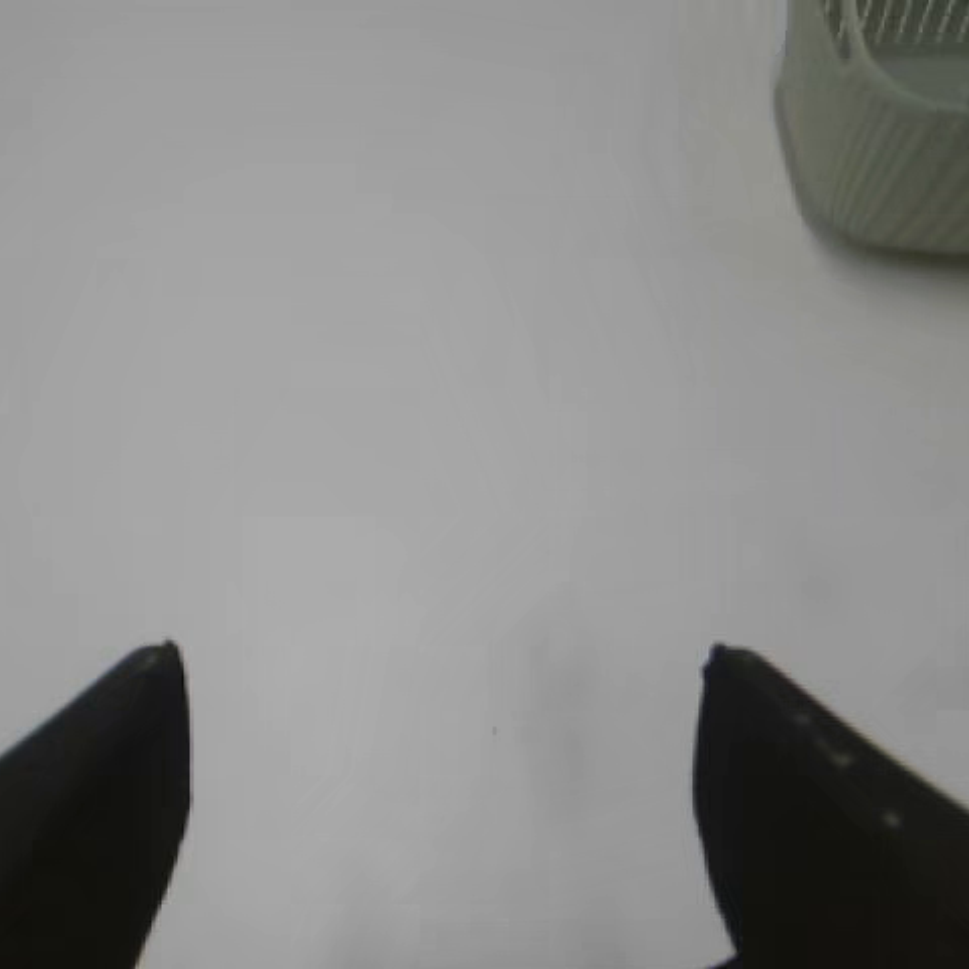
Operator: Report the horizontal and vertical correction that brings the gripper in line with the basket at 905,170. (Unit: cm)
Robot: Right: 19.9 cm, up: 3.5 cm.
Operator: What's the remaining forward stroke to the basket at 905,170? (Unit: cm)
Robot: 33.7 cm.
